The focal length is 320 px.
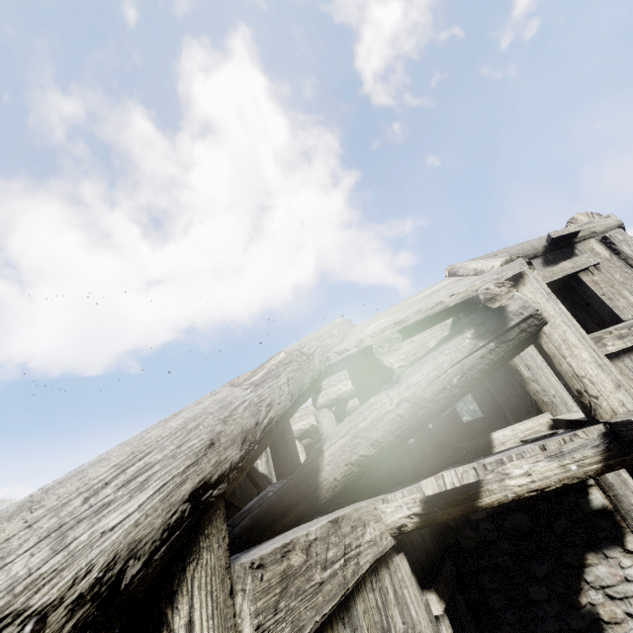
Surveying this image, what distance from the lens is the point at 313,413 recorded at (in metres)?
11.2

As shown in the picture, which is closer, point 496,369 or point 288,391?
point 288,391

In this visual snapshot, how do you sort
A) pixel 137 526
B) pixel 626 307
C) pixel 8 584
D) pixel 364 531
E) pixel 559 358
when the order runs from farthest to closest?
pixel 626 307 → pixel 559 358 → pixel 364 531 → pixel 137 526 → pixel 8 584

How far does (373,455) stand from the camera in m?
3.32

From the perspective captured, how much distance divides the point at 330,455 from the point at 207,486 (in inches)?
88.0

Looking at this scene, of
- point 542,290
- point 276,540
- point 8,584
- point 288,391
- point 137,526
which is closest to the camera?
point 8,584

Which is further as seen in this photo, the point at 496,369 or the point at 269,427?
the point at 496,369

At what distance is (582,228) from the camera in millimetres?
5234

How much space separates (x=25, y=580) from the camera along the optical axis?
32.0 inches

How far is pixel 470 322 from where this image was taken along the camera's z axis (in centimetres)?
332

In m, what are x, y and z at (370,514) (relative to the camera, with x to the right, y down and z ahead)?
(0.49, 1.80, 2.87)

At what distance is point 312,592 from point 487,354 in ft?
8.10

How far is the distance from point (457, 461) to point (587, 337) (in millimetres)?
2787

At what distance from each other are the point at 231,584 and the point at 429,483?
1.85 metres

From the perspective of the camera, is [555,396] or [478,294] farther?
[555,396]

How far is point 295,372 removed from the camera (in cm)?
275

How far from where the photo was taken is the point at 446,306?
3.21m

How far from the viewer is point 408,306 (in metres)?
4.69

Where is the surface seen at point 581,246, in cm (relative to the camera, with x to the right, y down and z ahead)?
(435, -115, 520)

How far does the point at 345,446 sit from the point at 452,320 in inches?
223

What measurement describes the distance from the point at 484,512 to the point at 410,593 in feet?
7.66

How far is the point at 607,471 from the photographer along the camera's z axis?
99.3 inches

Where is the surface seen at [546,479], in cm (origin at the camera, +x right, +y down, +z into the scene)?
(191, 135, 263)
